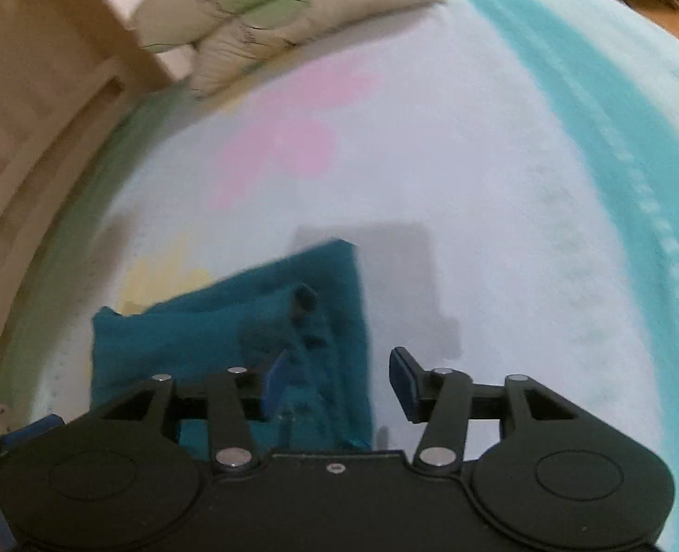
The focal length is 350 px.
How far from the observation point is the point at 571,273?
0.150 metres

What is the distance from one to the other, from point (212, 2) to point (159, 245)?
1.470ft

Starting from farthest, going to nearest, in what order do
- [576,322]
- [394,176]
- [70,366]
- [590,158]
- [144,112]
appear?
1. [144,112]
2. [70,366]
3. [394,176]
4. [590,158]
5. [576,322]

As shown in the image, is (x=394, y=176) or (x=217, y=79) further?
(x=217, y=79)

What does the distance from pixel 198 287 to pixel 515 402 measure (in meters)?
0.276

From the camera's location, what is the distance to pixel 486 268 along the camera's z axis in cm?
17.5

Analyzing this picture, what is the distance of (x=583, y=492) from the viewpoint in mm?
39

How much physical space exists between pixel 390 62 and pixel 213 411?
1.300 feet

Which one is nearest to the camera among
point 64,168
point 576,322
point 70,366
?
point 576,322

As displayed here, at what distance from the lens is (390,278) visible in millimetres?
201

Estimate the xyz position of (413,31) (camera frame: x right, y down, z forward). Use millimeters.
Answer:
(96, -321, 368)

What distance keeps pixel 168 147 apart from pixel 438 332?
2.035 feet

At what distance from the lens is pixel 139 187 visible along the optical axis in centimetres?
54.8

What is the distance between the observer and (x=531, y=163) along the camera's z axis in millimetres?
194

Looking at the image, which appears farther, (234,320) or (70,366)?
(70,366)

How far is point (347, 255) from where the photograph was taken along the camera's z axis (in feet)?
0.635

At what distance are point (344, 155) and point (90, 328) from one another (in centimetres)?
39.8

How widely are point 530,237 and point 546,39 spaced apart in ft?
0.851

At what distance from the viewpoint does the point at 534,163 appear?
19.2 cm

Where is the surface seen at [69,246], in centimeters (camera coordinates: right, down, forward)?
(-66.0, -7.5, 66.4)

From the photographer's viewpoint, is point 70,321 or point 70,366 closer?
point 70,366

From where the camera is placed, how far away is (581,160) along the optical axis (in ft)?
0.574

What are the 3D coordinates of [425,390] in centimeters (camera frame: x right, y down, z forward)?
(2.4, 3.2, 9.3)
